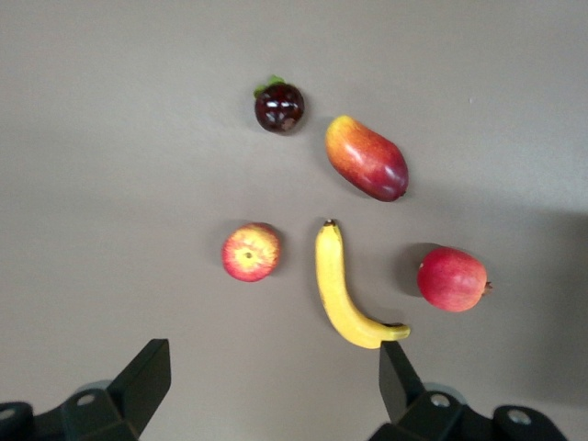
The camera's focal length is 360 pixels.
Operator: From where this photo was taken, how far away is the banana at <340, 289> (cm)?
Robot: 46.0 centimeters.
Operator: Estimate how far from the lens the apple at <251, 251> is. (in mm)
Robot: 432 millimeters.
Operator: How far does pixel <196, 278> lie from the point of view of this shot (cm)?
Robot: 51.6 centimeters.
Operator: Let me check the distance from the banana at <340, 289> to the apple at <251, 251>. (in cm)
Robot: 12.6 centimeters.
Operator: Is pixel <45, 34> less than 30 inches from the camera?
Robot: Yes.
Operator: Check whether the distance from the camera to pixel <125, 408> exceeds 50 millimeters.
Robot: Yes.
